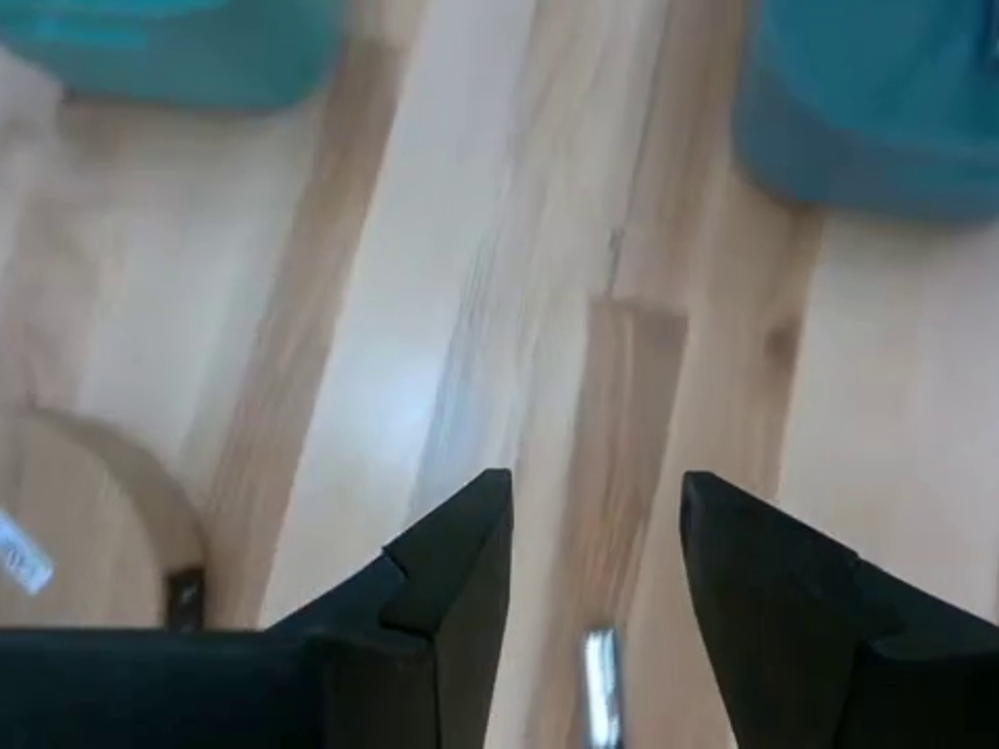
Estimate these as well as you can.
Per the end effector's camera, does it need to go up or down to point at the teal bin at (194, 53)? up
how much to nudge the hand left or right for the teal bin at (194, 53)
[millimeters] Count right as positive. -121
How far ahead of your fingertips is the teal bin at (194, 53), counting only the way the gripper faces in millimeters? 140
